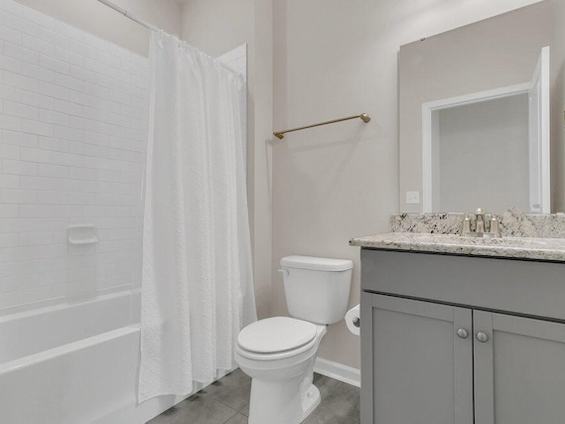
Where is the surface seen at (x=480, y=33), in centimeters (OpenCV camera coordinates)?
(94, -85, 152)

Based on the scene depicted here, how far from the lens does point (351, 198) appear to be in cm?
194

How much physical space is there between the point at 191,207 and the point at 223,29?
1511 millimetres

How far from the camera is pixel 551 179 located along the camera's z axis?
1.37 metres

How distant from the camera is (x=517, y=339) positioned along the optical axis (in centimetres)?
97

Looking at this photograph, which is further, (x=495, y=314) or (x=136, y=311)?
(x=136, y=311)

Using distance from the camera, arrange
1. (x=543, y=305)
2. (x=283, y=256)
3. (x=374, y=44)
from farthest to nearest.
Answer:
(x=283, y=256), (x=374, y=44), (x=543, y=305)

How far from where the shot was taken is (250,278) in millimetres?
2061

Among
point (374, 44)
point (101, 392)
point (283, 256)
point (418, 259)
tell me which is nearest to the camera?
point (418, 259)

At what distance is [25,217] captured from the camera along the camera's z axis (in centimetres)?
183

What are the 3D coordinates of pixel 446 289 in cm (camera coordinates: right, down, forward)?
(55, 26, 108)

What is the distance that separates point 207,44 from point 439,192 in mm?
2063

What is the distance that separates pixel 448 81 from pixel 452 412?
146 centimetres

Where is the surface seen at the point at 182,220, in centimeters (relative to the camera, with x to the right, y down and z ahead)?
(-52, 5, 163)

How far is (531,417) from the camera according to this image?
0.95m

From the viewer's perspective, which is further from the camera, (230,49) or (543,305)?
(230,49)

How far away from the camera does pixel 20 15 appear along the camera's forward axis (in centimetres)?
181

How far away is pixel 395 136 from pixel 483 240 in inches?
29.1

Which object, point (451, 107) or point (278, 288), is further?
point (278, 288)

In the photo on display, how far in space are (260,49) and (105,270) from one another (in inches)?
74.7

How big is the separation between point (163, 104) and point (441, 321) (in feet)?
5.18

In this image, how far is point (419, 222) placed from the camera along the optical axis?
5.46 ft

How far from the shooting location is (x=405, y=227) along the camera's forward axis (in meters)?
1.71
